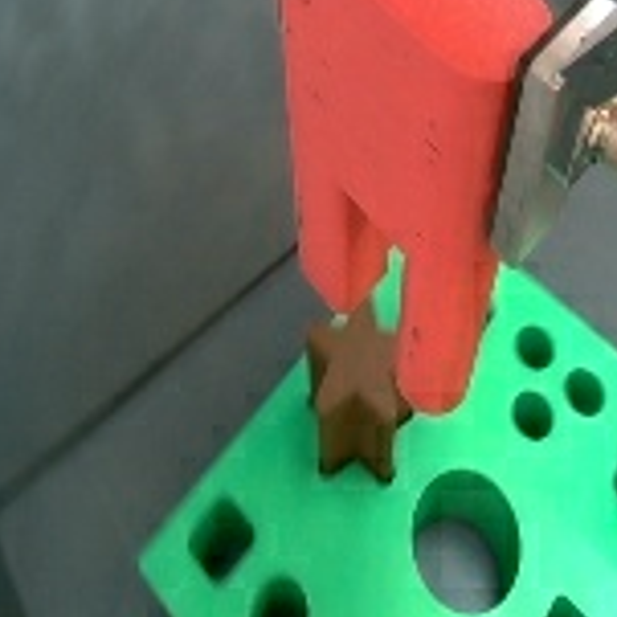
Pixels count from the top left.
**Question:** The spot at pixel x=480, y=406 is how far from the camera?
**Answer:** The spot at pixel x=480, y=406 appears at a camera distance of 13.3 in.

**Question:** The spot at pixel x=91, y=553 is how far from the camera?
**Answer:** The spot at pixel x=91, y=553 appears at a camera distance of 14.6 in.

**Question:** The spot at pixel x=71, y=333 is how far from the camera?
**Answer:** The spot at pixel x=71, y=333 appears at a camera distance of 15.3 in.

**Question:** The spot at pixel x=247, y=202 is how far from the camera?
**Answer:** The spot at pixel x=247, y=202 appears at a camera distance of 16.8 in.

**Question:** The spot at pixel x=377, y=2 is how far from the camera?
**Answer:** The spot at pixel x=377, y=2 appears at a camera distance of 4.6 in.

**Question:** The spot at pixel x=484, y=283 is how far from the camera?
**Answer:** The spot at pixel x=484, y=283 appears at a camera distance of 5.8 in.

